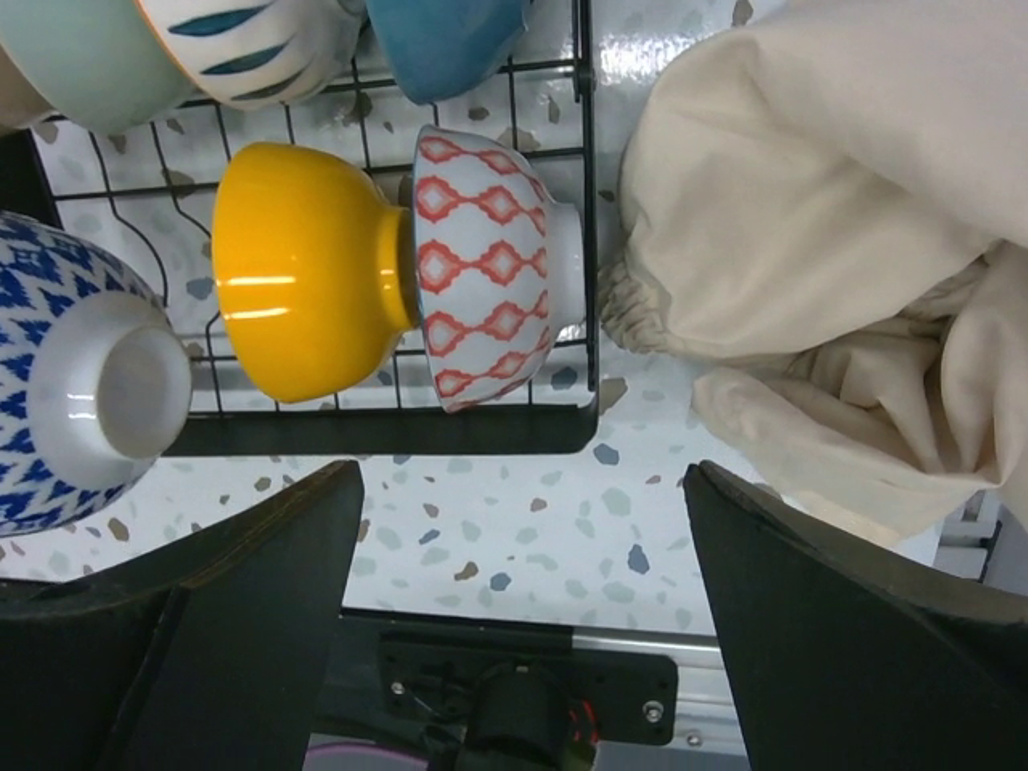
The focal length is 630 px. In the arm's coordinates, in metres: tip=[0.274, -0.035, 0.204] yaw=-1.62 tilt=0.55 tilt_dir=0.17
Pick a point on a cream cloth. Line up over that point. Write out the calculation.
Cream cloth: at (826, 169)
Where the gripper would land: (560, 348)
Offset right in the picture ≈ 0.096 m
Offset up in the picture ≈ 0.069 m
Picture right, in the arm's axes = (cos(yaw), sin(yaw)) = (cos(-1.62), sin(-1.62)) = (-0.049, -0.999)
Picture up, in the arm's axes = (-sin(yaw), cos(yaw)) = (0.999, -0.049)
Move = offset right * picture right + offset up * picture up = 0.096 * (-0.049, -0.999) + 0.069 * (0.999, -0.049) = (0.064, -0.099) m
Target = tip + move = (0.274, -0.035) + (0.064, -0.099) = (0.338, -0.134) m
Length of the move = sqrt(0.064^2 + (-0.099)^2) = 0.118 m
Lined up before moving (within 0.02 m)? 0.118 >= 0.02, so no
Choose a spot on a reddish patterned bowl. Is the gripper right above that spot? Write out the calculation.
Reddish patterned bowl: at (498, 244)
Where the gripper would land: (560, 348)
Offset right in the picture ≈ -0.019 m
Offset up in the picture ≈ 0.044 m
Picture right, in the arm's axes = (cos(yaw), sin(yaw)) = (cos(-1.62), sin(-1.62)) = (-0.049, -0.999)
Picture up, in the arm's axes = (-sin(yaw), cos(yaw)) = (0.999, -0.049)
Move = offset right * picture right + offset up * picture up = -0.019 * (-0.049, -0.999) + 0.044 * (0.999, -0.049) = (0.045, 0.017) m
Target = tip + move = (0.274, -0.035) + (0.045, 0.017) = (0.319, -0.018) m
Length of the move = sqrt(0.045^2 + 0.017^2) = 0.048 m
Lined up (within 0.02 m)? 0.048 >= 0.02, so no
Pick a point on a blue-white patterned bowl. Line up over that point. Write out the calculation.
Blue-white patterned bowl: at (93, 362)
Where the gripper would land: (560, 348)
Offset right in the picture ≈ -0.142 m
Offset up in the picture ≈ 0.010 m, after correcting for the viewing angle (in raw pixels, the point is below the landing spot)
Picture right, in the arm's axes = (cos(yaw), sin(yaw)) = (cos(-1.62), sin(-1.62)) = (-0.049, -0.999)
Picture up, in the arm's axes = (-sin(yaw), cos(yaw)) = (0.999, -0.049)
Move = offset right * picture right + offset up * picture up = -0.142 * (-0.049, -0.999) + 0.010 * (0.999, -0.049) = (0.017, 0.141) m
Target = tip + move = (0.274, -0.035) + (0.017, 0.141) = (0.291, 0.106) m
Length of the move = sqrt(0.017^2 + 0.141^2) = 0.142 m
Lined up before moving (within 0.02 m)? 0.142 >= 0.02, so no
